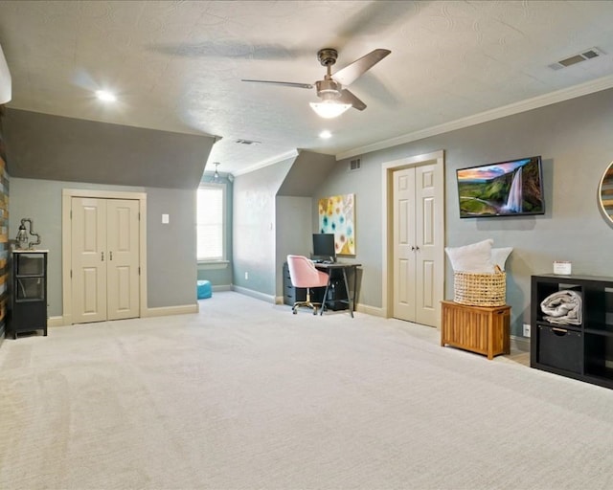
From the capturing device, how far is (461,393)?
2936mm

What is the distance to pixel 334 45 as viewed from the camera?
2746 millimetres

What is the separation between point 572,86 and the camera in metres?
3.51

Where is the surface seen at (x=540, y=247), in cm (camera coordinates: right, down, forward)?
(226, 2, 387)

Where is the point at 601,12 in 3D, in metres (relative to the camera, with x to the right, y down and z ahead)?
(1.73, -1.36, 2.35)

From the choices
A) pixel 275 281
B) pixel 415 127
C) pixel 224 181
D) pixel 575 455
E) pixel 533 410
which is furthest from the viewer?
pixel 224 181

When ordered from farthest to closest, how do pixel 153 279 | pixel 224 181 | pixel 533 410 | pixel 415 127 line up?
pixel 224 181
pixel 153 279
pixel 415 127
pixel 533 410

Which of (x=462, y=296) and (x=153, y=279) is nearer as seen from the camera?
(x=462, y=296)

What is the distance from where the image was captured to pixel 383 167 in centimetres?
564

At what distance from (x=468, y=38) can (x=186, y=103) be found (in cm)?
262

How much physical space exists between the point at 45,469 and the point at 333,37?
2957 mm

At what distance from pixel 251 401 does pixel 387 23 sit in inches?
104

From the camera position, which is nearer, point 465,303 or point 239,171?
point 465,303

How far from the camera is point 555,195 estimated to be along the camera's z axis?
12.3ft

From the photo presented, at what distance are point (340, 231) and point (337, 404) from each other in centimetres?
398

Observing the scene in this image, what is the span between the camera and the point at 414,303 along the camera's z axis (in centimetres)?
536

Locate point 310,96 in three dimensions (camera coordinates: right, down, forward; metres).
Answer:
(0.04, -1.38, 3.72)

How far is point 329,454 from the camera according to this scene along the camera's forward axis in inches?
83.5

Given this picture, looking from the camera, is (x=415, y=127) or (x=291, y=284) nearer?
(x=415, y=127)

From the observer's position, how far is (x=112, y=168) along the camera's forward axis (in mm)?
5289

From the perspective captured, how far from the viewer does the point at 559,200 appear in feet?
12.2

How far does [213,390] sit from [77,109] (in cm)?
324

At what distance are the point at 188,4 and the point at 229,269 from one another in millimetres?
6612
